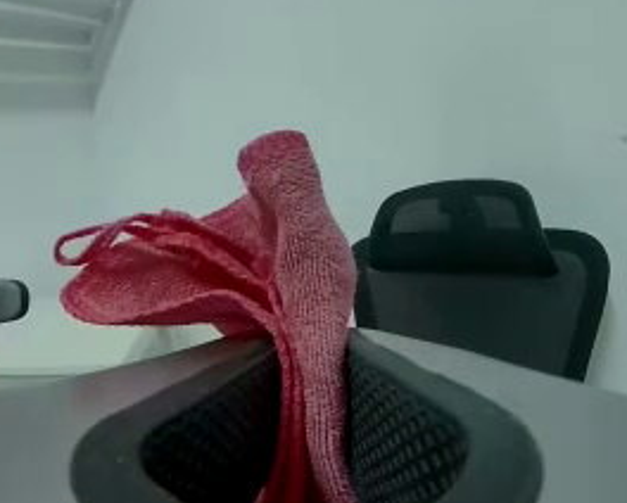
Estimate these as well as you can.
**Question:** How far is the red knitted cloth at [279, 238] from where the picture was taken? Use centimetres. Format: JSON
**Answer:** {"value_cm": 10.2}

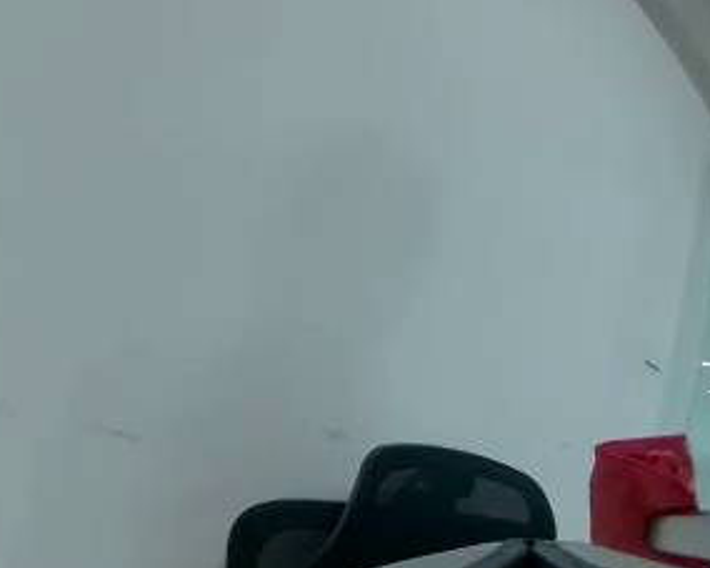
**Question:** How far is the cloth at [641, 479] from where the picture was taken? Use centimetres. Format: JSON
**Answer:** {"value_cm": 15.5}

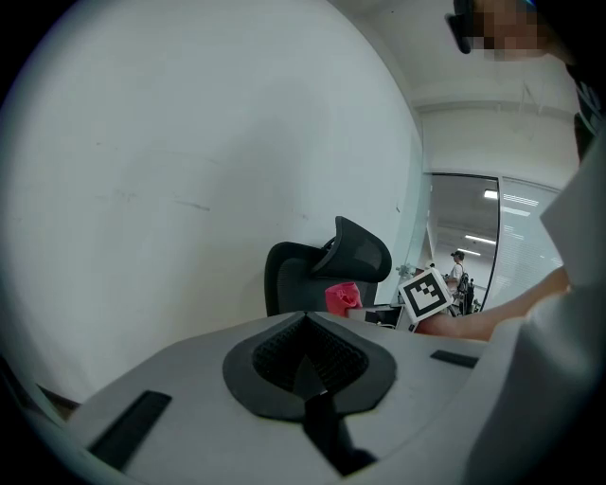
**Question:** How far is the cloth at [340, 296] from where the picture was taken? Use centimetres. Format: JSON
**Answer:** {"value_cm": 28.0}

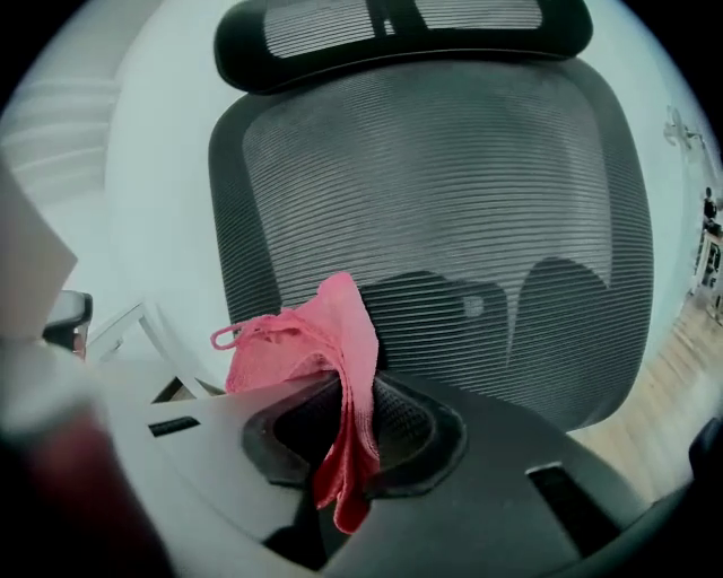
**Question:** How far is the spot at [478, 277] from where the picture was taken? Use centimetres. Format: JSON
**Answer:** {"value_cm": 10.7}

